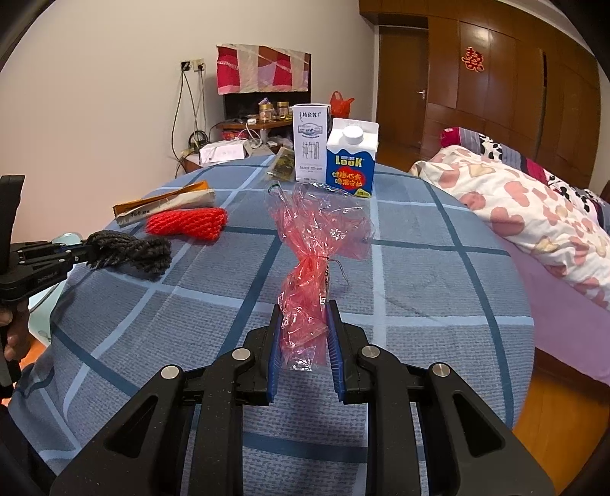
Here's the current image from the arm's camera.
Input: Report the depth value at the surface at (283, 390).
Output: 129 mm
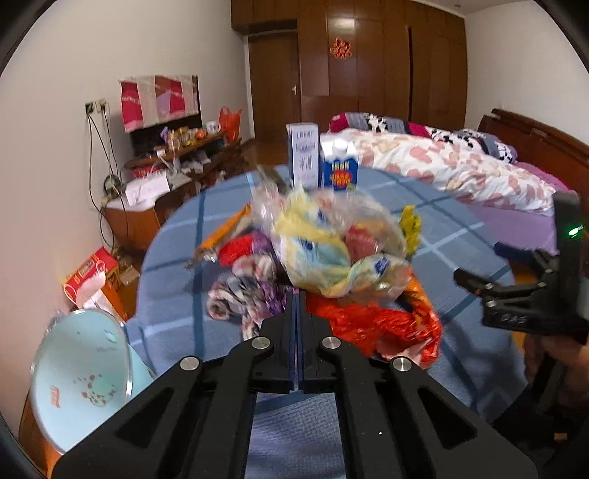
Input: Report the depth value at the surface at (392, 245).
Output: 206 mm
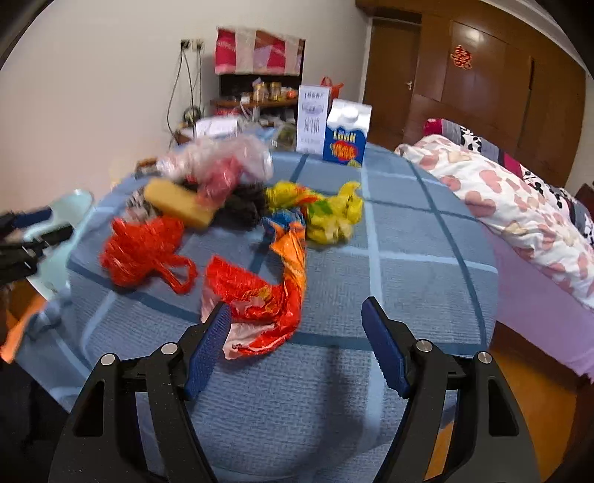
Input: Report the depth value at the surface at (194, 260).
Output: 197 mm
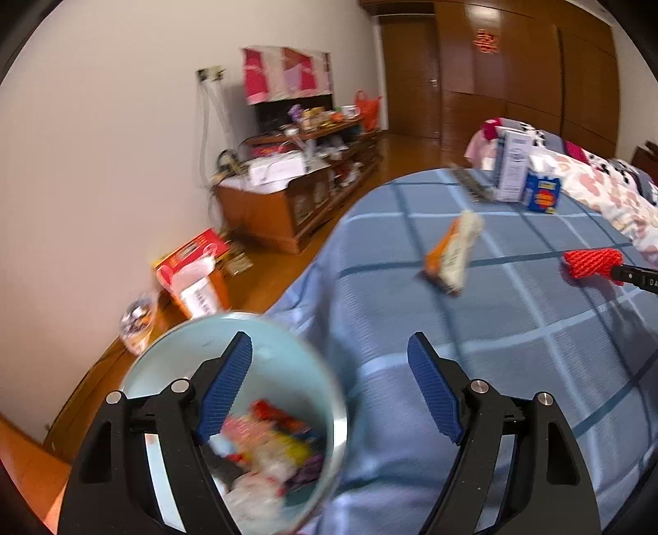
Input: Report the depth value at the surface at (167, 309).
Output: 1049 mm
